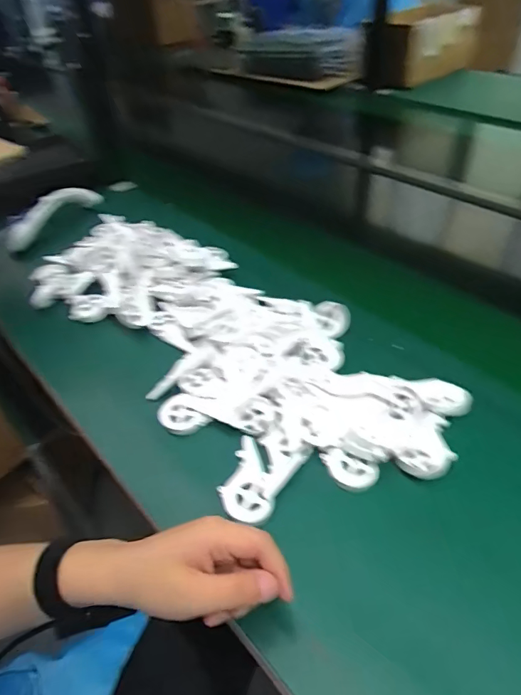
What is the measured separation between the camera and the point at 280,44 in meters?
1.624

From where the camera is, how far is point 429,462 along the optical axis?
1.490ft

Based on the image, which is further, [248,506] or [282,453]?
[282,453]

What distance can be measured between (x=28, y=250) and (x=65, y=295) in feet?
0.560

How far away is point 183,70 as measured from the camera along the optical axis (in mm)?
1921

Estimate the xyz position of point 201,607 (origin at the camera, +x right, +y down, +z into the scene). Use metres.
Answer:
(-0.041, 0.179, 0.316)

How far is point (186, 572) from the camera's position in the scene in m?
0.319

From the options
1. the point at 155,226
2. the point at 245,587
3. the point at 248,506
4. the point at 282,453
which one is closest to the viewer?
the point at 245,587

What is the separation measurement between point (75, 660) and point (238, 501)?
0.240m

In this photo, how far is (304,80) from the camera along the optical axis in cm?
160.6

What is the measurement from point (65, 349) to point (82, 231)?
279 mm

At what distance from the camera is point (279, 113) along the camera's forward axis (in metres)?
1.661

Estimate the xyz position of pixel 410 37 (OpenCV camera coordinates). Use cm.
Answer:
(45.2, -93.5, 141.7)

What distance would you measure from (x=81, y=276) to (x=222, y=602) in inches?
21.51

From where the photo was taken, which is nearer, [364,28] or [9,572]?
[9,572]

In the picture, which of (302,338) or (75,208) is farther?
(75,208)

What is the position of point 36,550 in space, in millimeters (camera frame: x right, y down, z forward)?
(-183, 166, 374)

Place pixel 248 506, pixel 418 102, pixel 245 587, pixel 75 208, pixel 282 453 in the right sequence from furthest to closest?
1. pixel 418 102
2. pixel 75 208
3. pixel 282 453
4. pixel 248 506
5. pixel 245 587

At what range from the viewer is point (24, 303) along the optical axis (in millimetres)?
725

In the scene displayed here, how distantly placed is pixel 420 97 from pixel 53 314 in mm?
1253

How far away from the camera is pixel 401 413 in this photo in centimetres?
50.3

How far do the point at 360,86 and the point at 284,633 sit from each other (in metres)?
1.601

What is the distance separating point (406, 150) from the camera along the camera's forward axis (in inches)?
63.85
